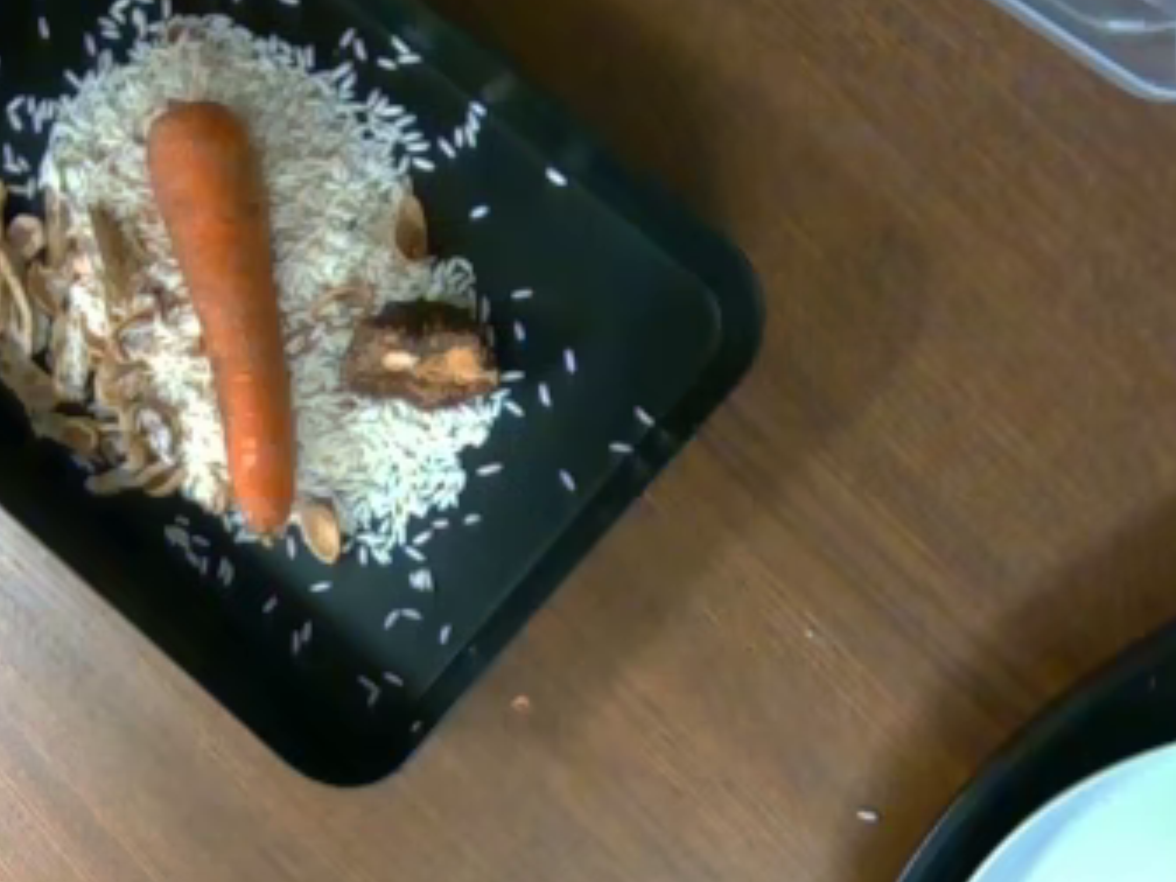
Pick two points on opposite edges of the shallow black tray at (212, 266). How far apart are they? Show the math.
Physical size ~ 19.4 cm
Opposite edges: (3, 504), (432, 19)
Size in pixels = sqrt((432 - 3)**2 + (504 - 19)**2) = 648 px
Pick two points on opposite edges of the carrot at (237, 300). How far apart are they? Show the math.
Physical size ~ 11.9 cm
Opposite edges: (188, 103), (290, 511)
Size in pixels = sqrt((290 - 188)**2 + (511 - 103)**2) = 421 px
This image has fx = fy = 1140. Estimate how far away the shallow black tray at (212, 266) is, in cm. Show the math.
Depth = focal length * physical size / size in pixels = 1140 * 19.4 / 648 = 34.1 cm
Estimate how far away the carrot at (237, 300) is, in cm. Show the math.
Depth = focal length * physical size / size in pixels = 1140 * 11.9 / 421 = 32.2 cm
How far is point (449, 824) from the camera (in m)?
0.368
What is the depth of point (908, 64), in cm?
30.0
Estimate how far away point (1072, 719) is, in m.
0.300
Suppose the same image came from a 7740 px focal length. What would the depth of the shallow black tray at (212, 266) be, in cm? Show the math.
Depth = focal length * physical size / size in pixels = 7740 * 19.4 / 648 = 231.7 cm
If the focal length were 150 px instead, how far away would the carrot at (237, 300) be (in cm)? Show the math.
Depth = focal length * physical size / size in pixels = 150 * 11.9 / 421 = 4.2 cm
